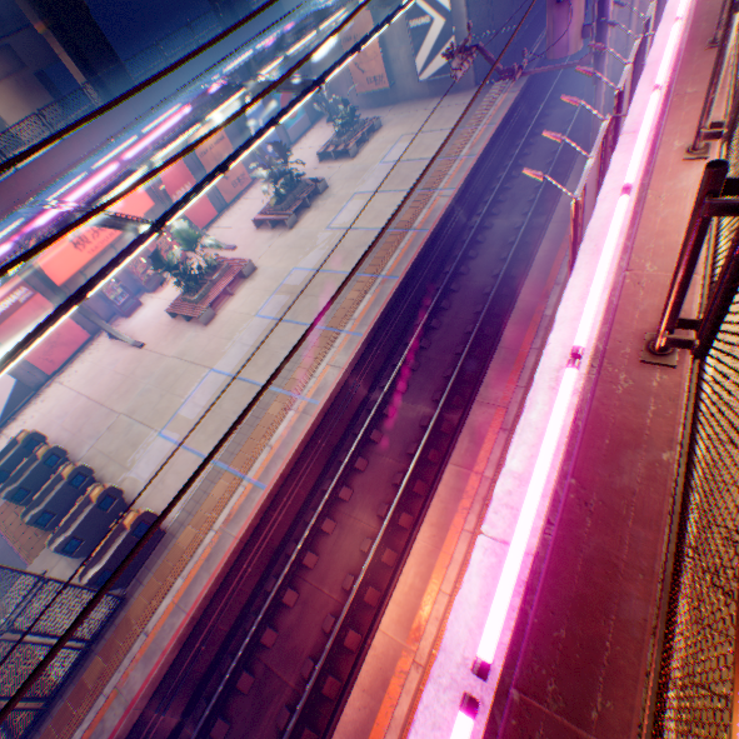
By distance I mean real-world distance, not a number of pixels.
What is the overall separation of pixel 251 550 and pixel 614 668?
434 inches

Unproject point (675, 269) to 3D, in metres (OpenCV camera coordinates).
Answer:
(1.69, -0.55, 2.23)

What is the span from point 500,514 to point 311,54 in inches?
176

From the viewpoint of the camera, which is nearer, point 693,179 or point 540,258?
point 693,179

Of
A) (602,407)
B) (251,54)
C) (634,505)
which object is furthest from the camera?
(251,54)

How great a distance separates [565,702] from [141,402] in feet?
57.0

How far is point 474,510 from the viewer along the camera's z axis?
9387 millimetres

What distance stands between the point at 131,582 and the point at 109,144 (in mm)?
16122

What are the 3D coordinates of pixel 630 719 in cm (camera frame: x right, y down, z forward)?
(113, 151, 177)

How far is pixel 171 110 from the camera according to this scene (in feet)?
49.1

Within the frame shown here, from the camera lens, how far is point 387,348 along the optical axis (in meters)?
15.0

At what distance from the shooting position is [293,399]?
13414 mm

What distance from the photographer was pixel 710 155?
3.77 m

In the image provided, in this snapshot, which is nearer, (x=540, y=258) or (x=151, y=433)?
(x=540, y=258)

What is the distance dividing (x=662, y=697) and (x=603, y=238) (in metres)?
4.41

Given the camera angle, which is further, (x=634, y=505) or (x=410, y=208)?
(x=410, y=208)

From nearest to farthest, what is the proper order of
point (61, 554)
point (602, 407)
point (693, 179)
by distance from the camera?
point (602, 407)
point (693, 179)
point (61, 554)

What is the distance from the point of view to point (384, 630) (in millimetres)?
8498

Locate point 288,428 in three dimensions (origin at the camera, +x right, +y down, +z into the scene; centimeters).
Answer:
(-260, 187, 1275)

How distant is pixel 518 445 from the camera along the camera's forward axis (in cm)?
346

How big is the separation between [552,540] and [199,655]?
11.4 m

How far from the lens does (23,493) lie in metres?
13.7

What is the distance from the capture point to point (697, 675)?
2.49 m
